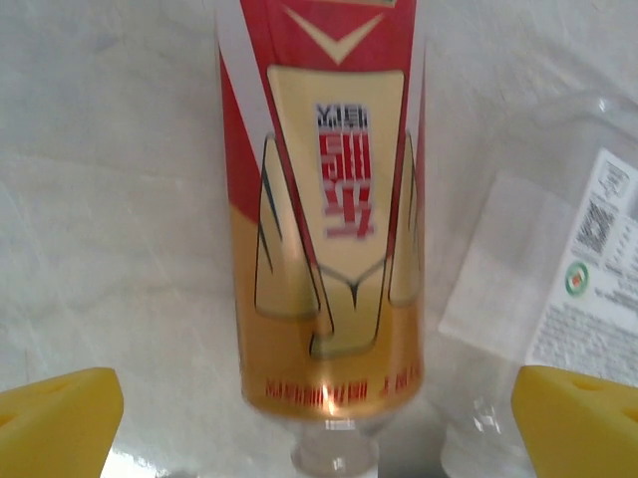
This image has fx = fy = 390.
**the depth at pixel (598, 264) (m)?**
0.145 metres

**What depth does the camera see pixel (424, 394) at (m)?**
0.187 metres

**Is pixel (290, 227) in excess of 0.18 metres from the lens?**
nope

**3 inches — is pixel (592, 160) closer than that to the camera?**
nope

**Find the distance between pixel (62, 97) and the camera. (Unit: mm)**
147 millimetres

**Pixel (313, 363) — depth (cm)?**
10.9 centimetres

